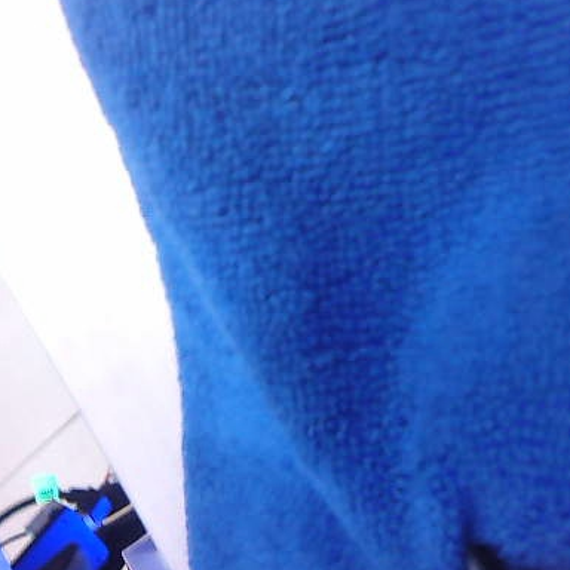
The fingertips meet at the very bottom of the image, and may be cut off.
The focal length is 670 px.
Q: Can you tell me how I should move the hand, sideways, vertically and forward or back, to get to the nubby blue cloth seen at <450, 305> (cm)? Answer in a sentence.
A: Move the gripper 2.8 centimetres to the right, 1.7 centimetres up and 3.8 centimetres forward.
